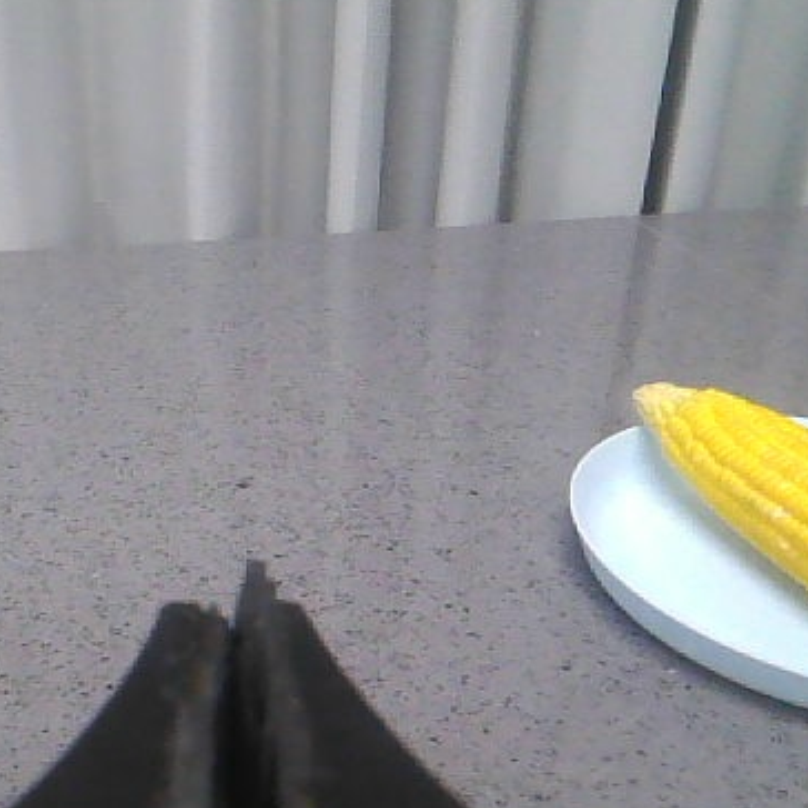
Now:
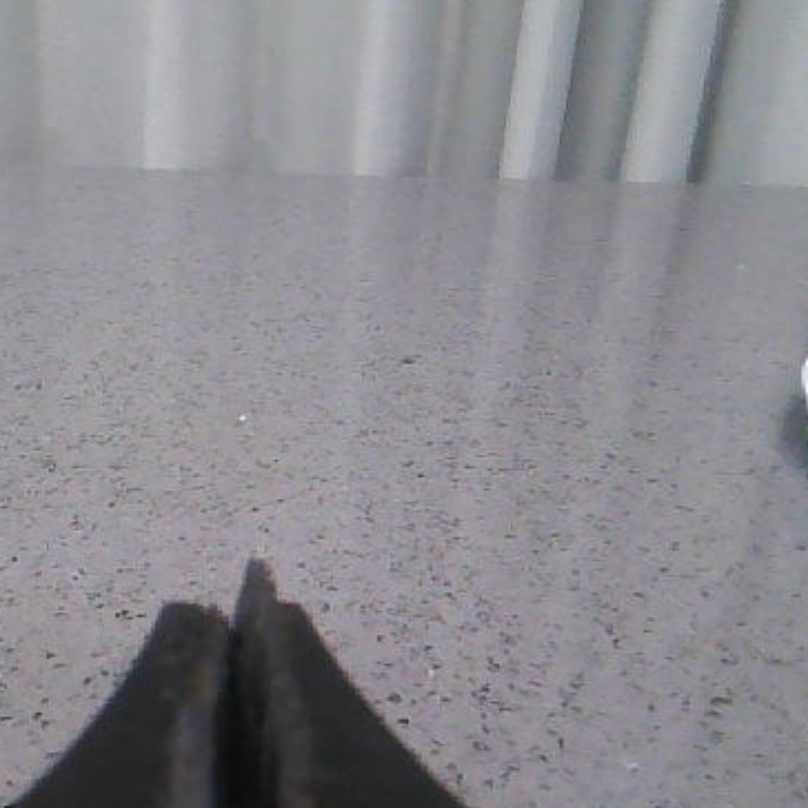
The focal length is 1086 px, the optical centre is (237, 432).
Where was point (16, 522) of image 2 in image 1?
out of view
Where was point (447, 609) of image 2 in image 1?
hidden
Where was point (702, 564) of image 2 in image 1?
[486, 695]
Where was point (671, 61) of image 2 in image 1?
[473, 111]
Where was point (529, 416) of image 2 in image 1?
[348, 538]
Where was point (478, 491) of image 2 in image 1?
hidden
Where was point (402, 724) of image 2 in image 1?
out of view
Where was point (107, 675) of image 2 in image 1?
out of view
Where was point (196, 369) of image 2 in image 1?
[50, 515]
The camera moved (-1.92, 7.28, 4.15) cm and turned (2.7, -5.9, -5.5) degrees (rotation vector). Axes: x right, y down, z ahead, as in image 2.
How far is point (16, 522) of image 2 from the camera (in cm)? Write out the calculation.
Match in image 1: out of view, so can't triangulate
Estimated depth ≈ 30.0 cm
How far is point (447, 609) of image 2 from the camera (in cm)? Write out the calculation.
Match in image 1: hidden, so can't triangulate
Estimated depth ≈ 26.8 cm
